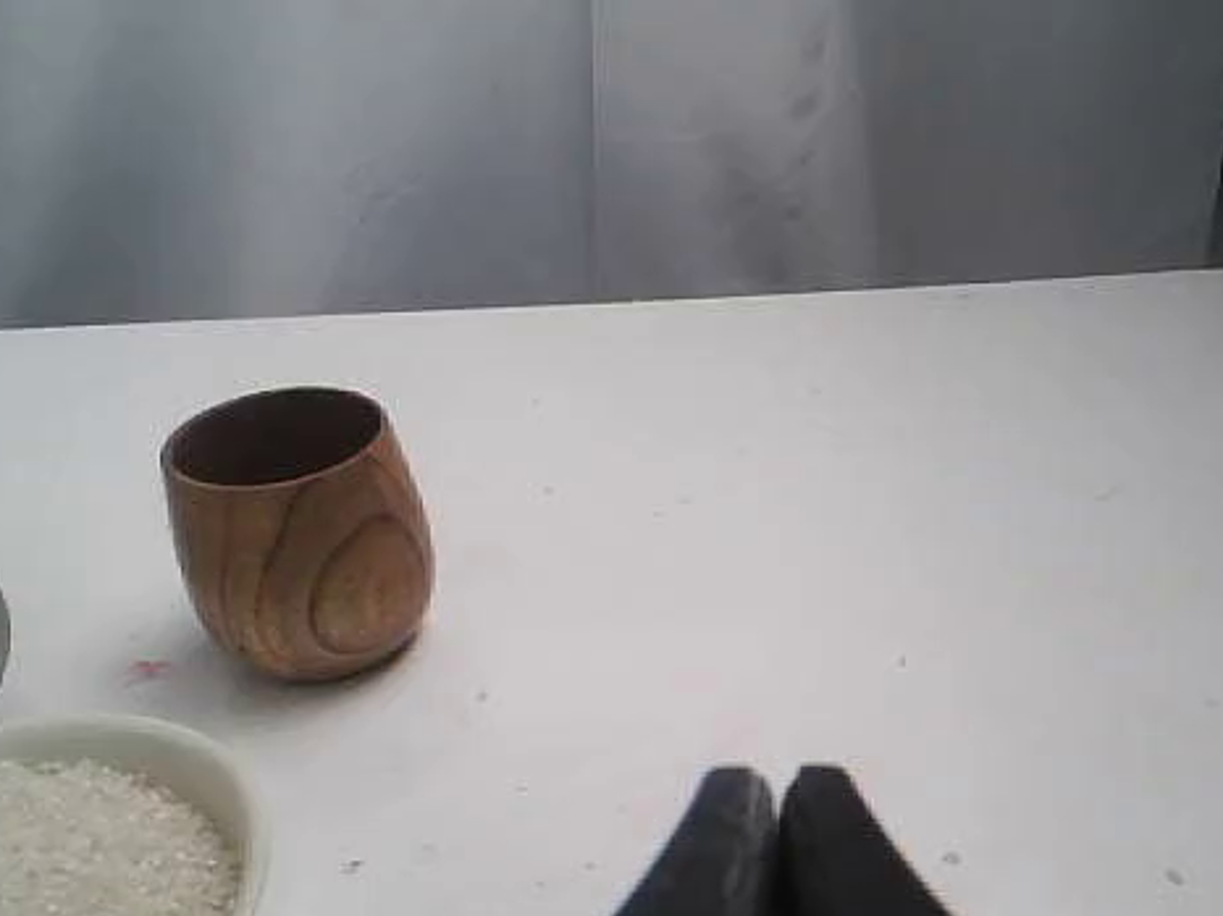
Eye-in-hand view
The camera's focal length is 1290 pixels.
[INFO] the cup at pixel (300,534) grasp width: 7.2 cm.
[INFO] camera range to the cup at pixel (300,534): 37.8 cm.
